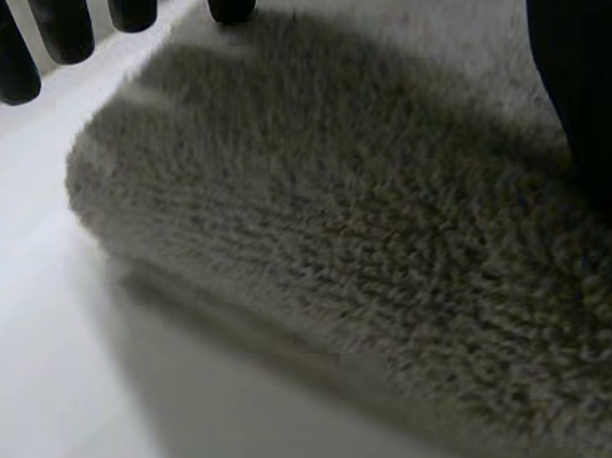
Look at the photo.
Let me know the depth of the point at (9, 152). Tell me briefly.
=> I'd estimate 387mm.
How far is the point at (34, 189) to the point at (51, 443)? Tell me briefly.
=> It comes to 188mm.
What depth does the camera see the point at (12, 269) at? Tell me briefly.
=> I'd say 234mm.
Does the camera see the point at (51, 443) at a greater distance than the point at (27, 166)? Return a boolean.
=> false
